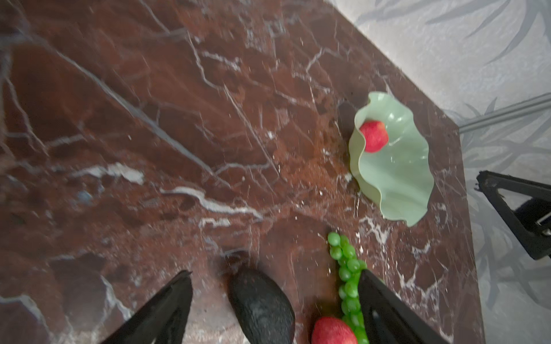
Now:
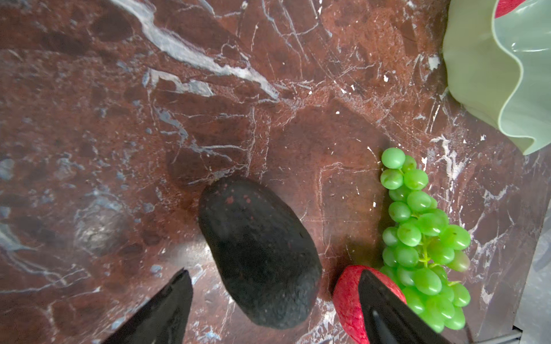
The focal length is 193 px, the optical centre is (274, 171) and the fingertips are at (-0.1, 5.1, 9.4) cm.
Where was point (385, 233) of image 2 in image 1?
[339, 290]
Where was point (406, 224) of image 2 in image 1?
[349, 282]
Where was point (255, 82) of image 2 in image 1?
[250, 213]
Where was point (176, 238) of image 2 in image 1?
[211, 310]
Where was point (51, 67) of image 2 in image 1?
[162, 227]
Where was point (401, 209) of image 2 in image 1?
[345, 272]
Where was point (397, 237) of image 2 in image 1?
[345, 292]
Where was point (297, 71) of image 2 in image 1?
[271, 202]
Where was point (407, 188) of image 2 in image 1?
[345, 257]
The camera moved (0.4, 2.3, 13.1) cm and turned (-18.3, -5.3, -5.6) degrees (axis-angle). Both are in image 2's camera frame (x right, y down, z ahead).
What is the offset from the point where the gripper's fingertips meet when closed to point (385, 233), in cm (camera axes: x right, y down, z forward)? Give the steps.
Same point in image 1: (339, 290)
Lens distortion: small
Without the rotation = (339, 290) rotated by (18.3, 5.3, 5.6) degrees = (341, 225)
Parallax in x = 341 - 385 = -44 px
Pixels from centre = 341 - 274 = 67 px
Depth = (focal length × move right - pixels from centre × move ahead) / parallax = (193 × 0.4 - 67 × 13.1) / (-44) = (77.2 - 877.7) / (-44) = -800.5 / (-44) = 18.2 cm
Right of the camera ≈ 10.5 cm
Down from the camera ≈ 5.5 cm
From the fingertips = (right, down, depth) - fingertips = (10.5, 5.5, 18.2) - (-0.1, 5.1, 9.4) = (10.6, 0.4, 8.8) cm
Between the fingers? no
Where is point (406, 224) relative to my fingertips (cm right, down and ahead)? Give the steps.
Same point in image 1: (349, 282)
Lens distortion: small
Without the rotation = (349, 282) rotated by (18.3, 5.3, 5.6) degrees = (352, 220)
Parallax in x = 352 - 406 = -54 px
Pixels from centre = 352 - 274 = 78 px
Depth = (focal length × move right - pixels from centre × move ahead) / parallax = (193 × 0.4 - 78 × 13.1) / (-54) = (77.2 - 1021.8) / (-54) = -944.6 / (-54) = 17.5 cm
Right of the camera ≈ 12.0 cm
Down from the camera ≈ 4.5 cm
From the fingertips = (right, down, depth) - fingertips = (12.0, 4.5, 17.5) - (-0.1, 5.1, 9.4) = (12.1, -0.6, 8.1) cm
Between the fingers? no
